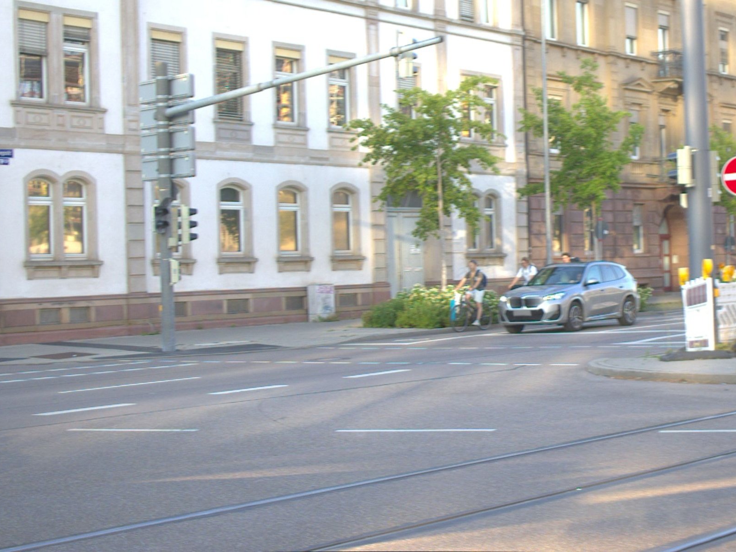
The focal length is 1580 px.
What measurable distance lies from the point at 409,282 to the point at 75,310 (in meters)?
14.2

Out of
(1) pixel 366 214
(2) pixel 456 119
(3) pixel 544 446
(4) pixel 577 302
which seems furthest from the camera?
(1) pixel 366 214

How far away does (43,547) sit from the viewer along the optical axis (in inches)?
346

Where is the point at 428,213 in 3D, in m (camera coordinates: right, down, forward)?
(1.92, -1.95, 49.52)

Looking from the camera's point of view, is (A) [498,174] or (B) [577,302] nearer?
(B) [577,302]

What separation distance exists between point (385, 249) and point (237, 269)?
6.54 metres

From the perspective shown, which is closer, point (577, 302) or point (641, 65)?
point (577, 302)

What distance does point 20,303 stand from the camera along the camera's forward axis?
35.6m

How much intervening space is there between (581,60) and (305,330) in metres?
21.3

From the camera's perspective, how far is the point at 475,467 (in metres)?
11.6

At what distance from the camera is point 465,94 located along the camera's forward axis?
140 ft

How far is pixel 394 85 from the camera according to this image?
4725 cm

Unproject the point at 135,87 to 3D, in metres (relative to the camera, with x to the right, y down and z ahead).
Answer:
(-5.67, -4.59, 38.58)

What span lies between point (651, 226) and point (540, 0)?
448 inches

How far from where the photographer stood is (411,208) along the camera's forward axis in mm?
48677

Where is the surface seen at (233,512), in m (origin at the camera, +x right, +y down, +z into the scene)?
(-0.84, 1.48, 9.93)

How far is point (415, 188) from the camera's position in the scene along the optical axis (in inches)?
1694

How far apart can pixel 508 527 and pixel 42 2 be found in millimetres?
29572

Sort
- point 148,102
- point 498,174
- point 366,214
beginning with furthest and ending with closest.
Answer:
point 498,174
point 366,214
point 148,102

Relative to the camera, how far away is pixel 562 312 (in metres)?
36.2

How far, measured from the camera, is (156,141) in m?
39.0

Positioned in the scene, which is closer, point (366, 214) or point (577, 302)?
point (577, 302)

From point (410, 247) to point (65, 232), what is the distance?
1441 cm
